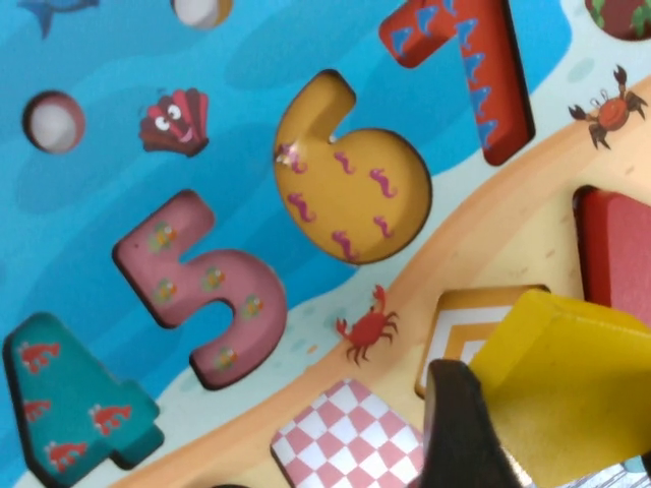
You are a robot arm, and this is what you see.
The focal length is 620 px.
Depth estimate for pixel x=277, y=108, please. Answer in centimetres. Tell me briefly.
13 cm.
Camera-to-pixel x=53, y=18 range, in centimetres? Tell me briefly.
12 cm.
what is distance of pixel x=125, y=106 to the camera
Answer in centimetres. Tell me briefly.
That's 12 cm.
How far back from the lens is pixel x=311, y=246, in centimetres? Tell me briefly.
It's roughly 13 cm from the lens.
